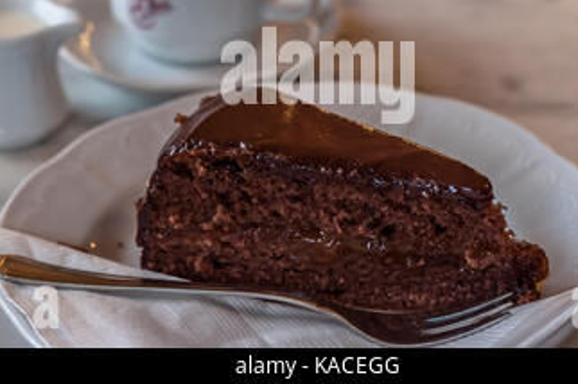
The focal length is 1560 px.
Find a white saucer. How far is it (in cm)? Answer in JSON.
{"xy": [153, 72], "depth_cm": 62.7}
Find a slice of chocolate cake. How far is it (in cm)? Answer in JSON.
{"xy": [327, 212], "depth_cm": 52.3}
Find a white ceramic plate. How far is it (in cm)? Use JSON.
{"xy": [440, 126], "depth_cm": 56.1}
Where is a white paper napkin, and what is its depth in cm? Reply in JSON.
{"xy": [210, 311], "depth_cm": 48.8}
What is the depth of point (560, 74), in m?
0.631
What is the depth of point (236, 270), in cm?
53.5
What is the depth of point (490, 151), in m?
0.547
